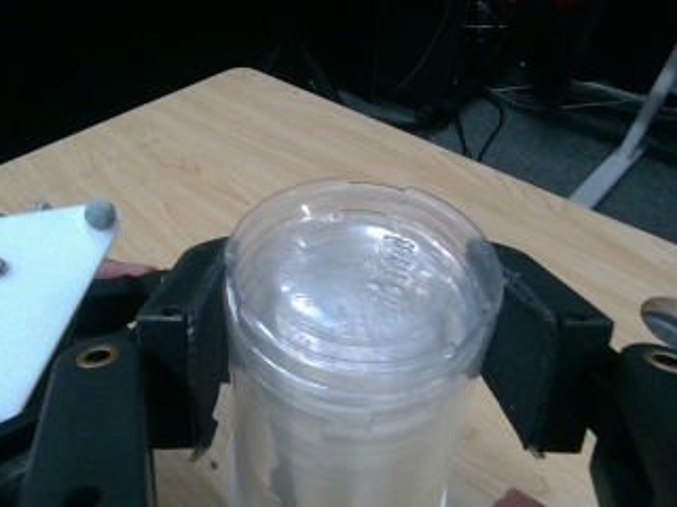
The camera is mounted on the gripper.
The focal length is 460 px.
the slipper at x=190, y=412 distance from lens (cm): Not visible
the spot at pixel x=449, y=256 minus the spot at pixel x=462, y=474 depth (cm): -15.9
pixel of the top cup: x=362, y=286
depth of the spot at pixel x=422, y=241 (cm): 9.4
